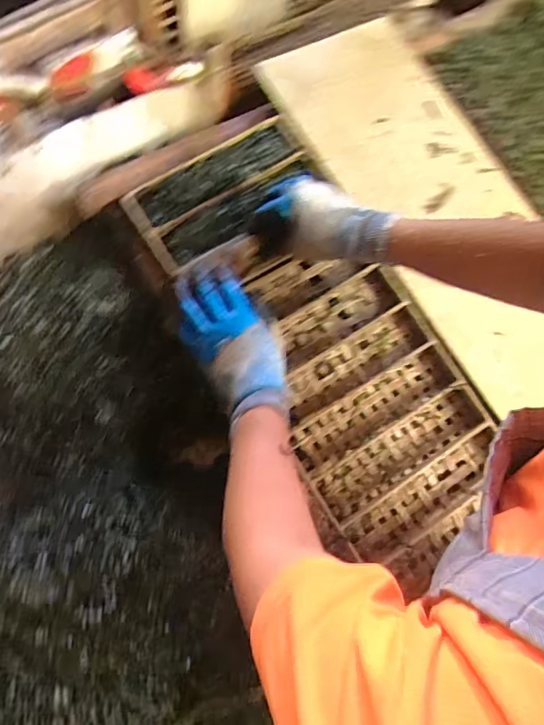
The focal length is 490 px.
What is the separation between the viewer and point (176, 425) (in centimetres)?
65.8

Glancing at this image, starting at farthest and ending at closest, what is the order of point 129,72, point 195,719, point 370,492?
point 129,72
point 370,492
point 195,719

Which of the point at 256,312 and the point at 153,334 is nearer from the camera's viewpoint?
the point at 256,312

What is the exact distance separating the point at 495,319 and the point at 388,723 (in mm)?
542

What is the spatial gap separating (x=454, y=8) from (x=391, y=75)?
252 millimetres

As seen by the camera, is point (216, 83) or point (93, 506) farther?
point (216, 83)

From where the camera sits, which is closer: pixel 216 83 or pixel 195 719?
pixel 195 719

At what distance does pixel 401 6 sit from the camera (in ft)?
2.638

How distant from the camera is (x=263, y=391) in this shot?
1.691 ft

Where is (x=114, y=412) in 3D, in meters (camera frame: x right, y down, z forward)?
(-0.206, 0.065, 0.636)

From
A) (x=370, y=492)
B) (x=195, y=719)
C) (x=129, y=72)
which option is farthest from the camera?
(x=129, y=72)

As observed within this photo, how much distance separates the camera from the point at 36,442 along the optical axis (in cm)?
64.3

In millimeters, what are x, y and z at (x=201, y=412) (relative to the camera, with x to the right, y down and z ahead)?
(-96, 69, 662)

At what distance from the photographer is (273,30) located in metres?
0.769

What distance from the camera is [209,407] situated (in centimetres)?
66.3

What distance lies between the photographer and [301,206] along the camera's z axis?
52.9 cm

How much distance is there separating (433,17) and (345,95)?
1.008 ft

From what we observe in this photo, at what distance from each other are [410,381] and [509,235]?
22.0cm

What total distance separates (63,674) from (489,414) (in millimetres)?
531

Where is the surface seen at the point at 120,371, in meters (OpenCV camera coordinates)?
(-0.196, 0.012, 0.627)

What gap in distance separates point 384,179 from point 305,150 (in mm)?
114

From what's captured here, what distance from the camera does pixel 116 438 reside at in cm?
63.9

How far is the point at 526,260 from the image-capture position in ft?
1.462
